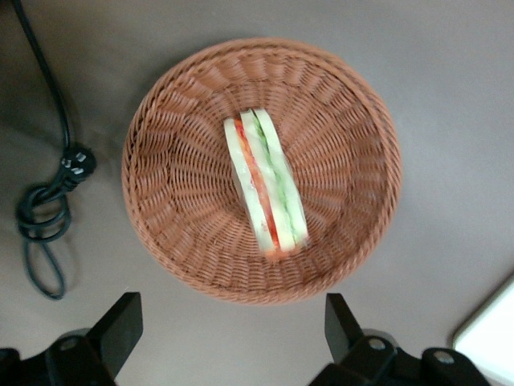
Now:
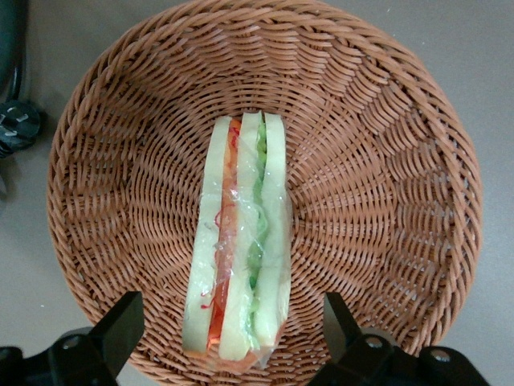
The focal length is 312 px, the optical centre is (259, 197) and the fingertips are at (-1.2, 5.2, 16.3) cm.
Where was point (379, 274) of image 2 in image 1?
[351, 191]
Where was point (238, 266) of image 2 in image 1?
[275, 203]
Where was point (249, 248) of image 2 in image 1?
[277, 192]
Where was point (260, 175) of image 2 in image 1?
[266, 150]
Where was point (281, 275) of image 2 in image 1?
[298, 202]
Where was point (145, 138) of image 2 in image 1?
[174, 147]
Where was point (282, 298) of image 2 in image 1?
[302, 214]
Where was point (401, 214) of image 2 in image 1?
[354, 148]
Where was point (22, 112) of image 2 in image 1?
[82, 154]
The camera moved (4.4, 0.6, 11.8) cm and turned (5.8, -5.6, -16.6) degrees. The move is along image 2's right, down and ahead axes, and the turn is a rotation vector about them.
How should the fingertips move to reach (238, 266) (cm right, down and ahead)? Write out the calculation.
In image 1: (275, 203)
Lens distortion: small
Corrected for the turn = (275, 203) rotated by (-5.8, 5.6, 16.6) degrees = (299, 243)
Shift in x = 299 - 238 = 61 px
Pixels from centre = 299 - 259 = 40 px
Depth = (focal length · move right - pixels from centre · move ahead) / shift = (312 · 4.4 - 40 · 11.8) / 61 = (1372.8 - 472) / 61 = 900.8 / 61 = 14.8 cm
Right of the camera = (x - centre x) · depth / focal length = (238 - 259) · 14.8 / 312 = -1.0 cm
Down from the camera = (y - centre y) · depth / focal length = (266 - 197) · 14.8 / 312 = 3.3 cm
From the fingertips = (right, down, depth) - fingertips = (-1.0, 3.3, 14.8) - (-1.2, 5.2, 16.3) = (0.2, -1.9, -1.5) cm
Between the fingers? no
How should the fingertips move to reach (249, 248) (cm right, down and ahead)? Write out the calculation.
In image 1: (277, 192)
Lens distortion: small
Corrected for the turn = (277, 192) rotated by (-5.8, 5.6, 16.6) degrees = (304, 233)
Shift in x = 304 - 249 = 55 px
Pixels from centre = 304 - 259 = 45 px
Depth = (focal length · move right - pixels from centre · move ahead) / shift = (312 · 4.4 - 45 · 11.8) / 55 = (1372.8 - 531) / 55 = 841.8 / 55 = 15.3 cm
Right of the camera = (x - centre x) · depth / focal length = (249 - 259) · 15.3 / 312 = -0.5 cm
Down from the camera = (y - centre y) · depth / focal length = (248 - 197) · 15.3 / 312 = 2.5 cm
From the fingertips = (right, down, depth) - fingertips = (-0.5, 2.5, 15.3) - (-1.2, 5.2, 16.3) = (0.7, -2.7, -1.0) cm
Between the fingers? no
